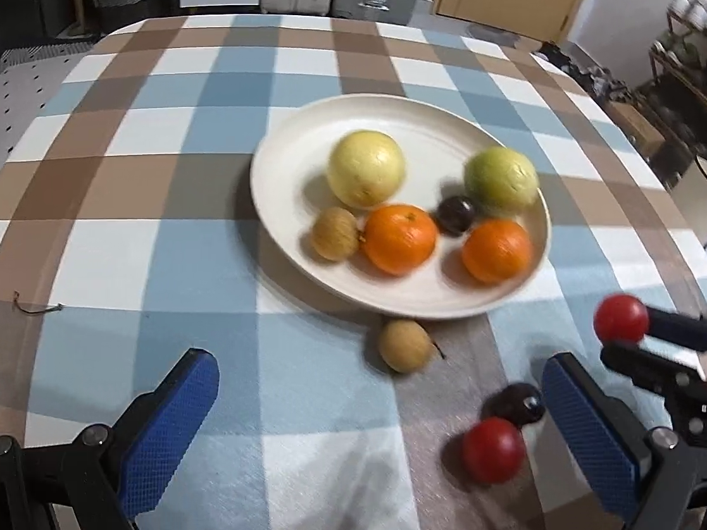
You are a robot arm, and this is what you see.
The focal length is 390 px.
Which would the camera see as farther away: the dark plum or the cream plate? The cream plate.
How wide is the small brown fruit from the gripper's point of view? 25mm.
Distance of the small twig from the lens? 164mm.
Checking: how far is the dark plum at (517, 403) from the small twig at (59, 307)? 253mm.
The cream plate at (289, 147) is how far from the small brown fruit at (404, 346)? 159mm.
